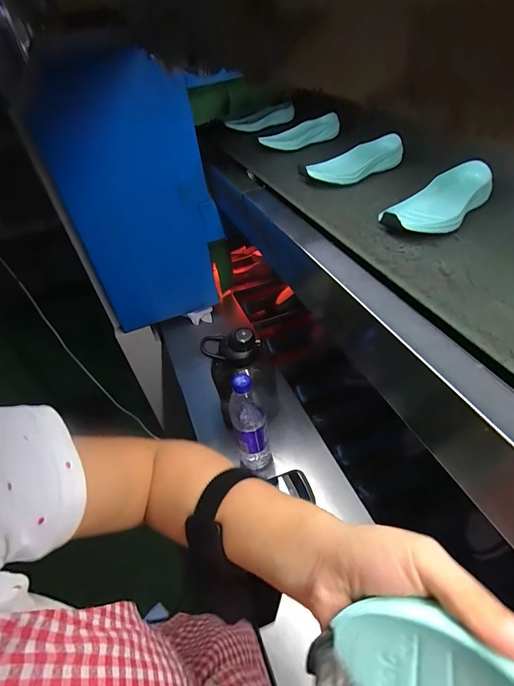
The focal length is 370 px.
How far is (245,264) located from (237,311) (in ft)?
1.004

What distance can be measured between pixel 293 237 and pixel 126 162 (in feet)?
1.912

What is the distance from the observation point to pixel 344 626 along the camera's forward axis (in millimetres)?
190

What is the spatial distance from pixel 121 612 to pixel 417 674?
0.598 feet

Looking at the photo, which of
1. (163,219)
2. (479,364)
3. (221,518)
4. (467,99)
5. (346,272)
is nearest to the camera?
(221,518)

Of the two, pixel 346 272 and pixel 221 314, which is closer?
pixel 346 272

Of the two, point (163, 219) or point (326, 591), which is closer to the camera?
point (326, 591)

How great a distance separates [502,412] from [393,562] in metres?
0.163

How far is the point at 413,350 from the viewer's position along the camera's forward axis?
0.339 metres

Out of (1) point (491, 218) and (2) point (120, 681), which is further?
(1) point (491, 218)

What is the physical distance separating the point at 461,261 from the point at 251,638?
1.774ft

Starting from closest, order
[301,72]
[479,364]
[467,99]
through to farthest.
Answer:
[479,364], [467,99], [301,72]

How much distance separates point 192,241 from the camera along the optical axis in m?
1.079

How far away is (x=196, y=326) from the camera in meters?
1.084

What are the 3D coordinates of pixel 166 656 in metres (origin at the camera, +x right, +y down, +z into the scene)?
(-0.063, 0.217, 0.257)

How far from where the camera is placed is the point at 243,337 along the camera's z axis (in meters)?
0.674

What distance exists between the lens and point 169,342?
1.124 m

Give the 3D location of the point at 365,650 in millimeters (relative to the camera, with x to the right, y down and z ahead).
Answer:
(55, 154, 186)

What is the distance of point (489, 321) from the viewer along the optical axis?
1.173 ft

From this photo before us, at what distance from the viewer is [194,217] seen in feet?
3.200

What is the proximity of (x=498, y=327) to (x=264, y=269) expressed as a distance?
3.447 ft

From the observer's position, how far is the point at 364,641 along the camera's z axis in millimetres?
187

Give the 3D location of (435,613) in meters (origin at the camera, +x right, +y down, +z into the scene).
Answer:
(0.081, 0.122, 0.167)
